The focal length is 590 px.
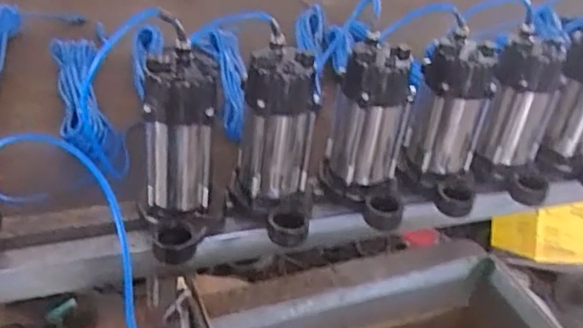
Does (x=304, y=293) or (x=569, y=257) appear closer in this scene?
(x=304, y=293)

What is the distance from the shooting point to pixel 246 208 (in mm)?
852

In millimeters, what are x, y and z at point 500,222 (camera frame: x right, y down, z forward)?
(606, 170, 1752)

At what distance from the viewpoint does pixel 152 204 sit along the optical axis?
0.780 m

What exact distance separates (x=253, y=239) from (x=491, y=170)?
1.347 feet

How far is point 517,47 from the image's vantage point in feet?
2.879

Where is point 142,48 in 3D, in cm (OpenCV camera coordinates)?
(-28.5, -22.0, 111.4)

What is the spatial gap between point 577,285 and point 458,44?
4.253 ft

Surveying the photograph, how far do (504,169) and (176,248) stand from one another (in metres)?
0.547

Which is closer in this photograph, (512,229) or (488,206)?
(488,206)

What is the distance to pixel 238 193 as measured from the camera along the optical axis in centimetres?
85.6

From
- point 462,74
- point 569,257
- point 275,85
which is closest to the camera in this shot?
point 275,85

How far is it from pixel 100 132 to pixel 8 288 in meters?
0.285

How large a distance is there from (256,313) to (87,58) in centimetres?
60.7

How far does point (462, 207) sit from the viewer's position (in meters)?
0.867

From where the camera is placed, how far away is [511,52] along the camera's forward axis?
87.4 cm

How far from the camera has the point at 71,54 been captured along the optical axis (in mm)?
1095

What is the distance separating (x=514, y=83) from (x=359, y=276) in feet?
1.211

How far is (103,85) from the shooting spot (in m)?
1.150

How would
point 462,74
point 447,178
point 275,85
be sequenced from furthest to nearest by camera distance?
point 447,178, point 462,74, point 275,85

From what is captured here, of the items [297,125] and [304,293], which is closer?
[304,293]

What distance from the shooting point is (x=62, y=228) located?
79.8 cm

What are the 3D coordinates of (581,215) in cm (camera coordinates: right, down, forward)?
(85.4, 15.0, 177.8)
